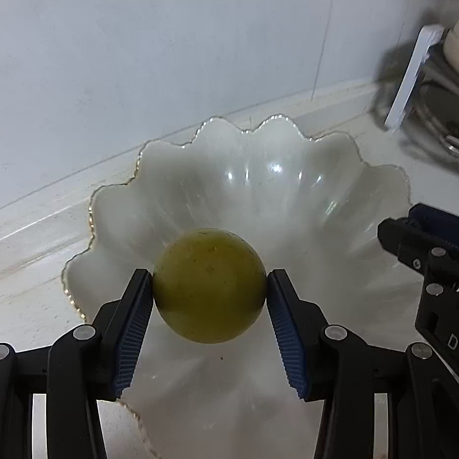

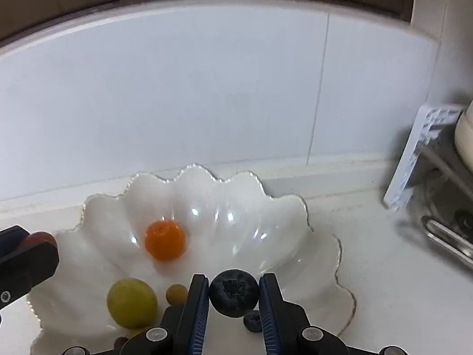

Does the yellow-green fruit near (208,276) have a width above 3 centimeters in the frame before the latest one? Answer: yes
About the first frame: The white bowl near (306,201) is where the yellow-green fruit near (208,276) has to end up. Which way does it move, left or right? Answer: right
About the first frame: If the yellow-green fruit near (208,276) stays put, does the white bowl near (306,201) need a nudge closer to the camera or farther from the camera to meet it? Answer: closer
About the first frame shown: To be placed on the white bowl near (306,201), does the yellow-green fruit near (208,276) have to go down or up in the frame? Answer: up
